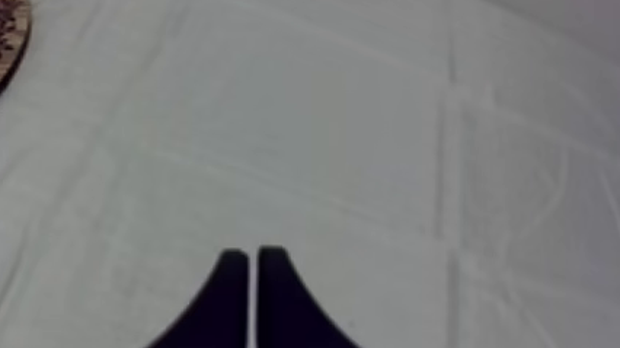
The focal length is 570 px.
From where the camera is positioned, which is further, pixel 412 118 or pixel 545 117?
pixel 545 117

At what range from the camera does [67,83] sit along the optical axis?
1.156 ft

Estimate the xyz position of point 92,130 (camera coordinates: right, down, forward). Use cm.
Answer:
(-13.5, -2.7, 33.4)

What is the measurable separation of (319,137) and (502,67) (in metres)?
0.237

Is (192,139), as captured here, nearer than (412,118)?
Yes

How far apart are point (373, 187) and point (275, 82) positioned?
0.351 ft

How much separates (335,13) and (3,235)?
0.336 metres

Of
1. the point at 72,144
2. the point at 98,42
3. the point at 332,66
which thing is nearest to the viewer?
the point at 72,144

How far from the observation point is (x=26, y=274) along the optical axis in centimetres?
26.0

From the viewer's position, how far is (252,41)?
43.2cm

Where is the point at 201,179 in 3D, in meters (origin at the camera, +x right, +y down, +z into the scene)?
(-0.065, 0.004, 0.334)

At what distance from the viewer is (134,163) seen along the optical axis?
32.6 centimetres

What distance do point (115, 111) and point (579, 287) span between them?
0.341m

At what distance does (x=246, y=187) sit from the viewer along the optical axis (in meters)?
0.340

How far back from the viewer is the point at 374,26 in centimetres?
49.4

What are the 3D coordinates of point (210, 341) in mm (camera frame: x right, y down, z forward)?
(-13, 23, 74)

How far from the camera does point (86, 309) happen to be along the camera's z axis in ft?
0.854

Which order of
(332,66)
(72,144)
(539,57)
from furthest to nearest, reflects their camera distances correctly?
(539,57)
(332,66)
(72,144)

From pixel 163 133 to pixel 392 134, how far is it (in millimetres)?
163

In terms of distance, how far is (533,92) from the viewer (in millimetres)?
505

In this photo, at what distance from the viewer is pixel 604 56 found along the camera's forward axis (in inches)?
24.28

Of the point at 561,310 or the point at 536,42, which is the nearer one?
the point at 561,310

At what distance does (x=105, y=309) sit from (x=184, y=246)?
0.057 metres
